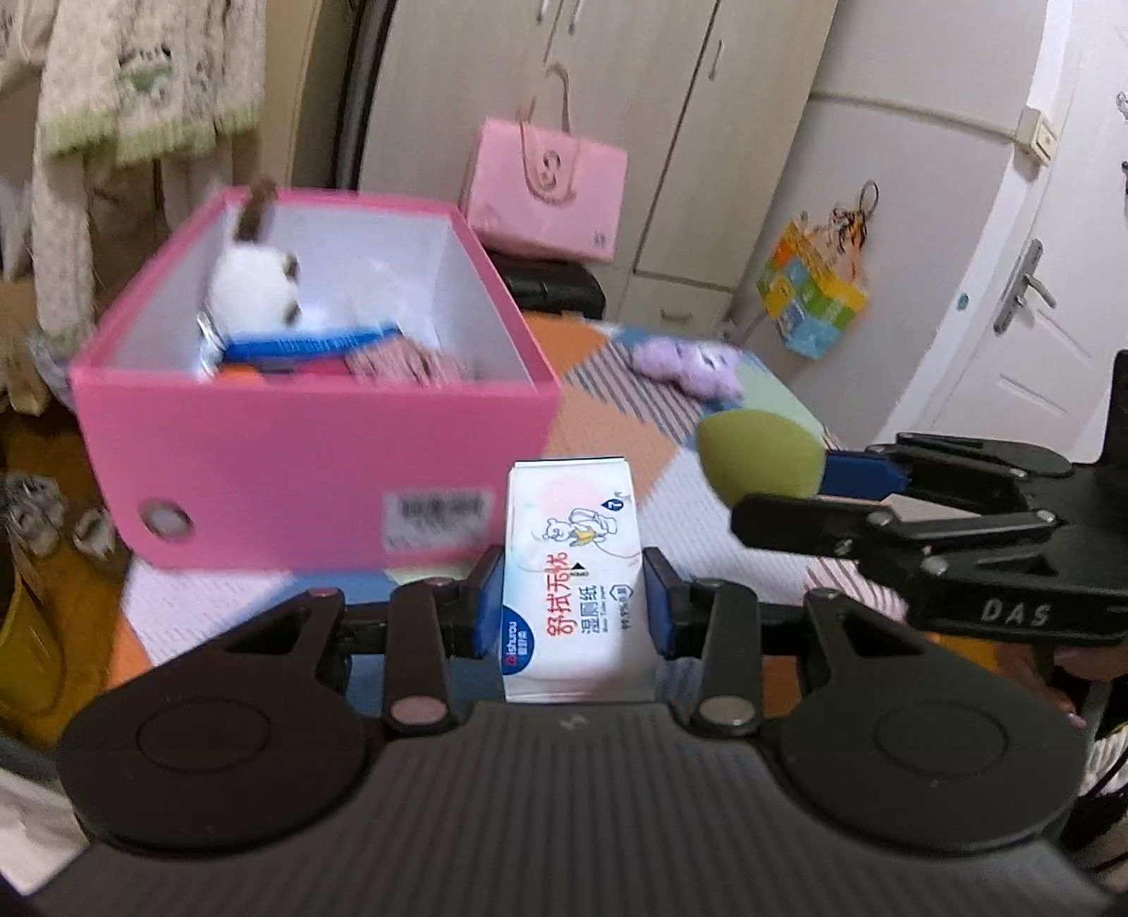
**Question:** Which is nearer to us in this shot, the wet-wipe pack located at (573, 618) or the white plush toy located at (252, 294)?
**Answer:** The wet-wipe pack

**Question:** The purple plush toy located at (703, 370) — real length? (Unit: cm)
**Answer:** 9.6 cm

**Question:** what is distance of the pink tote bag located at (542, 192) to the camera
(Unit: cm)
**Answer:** 97.7 cm

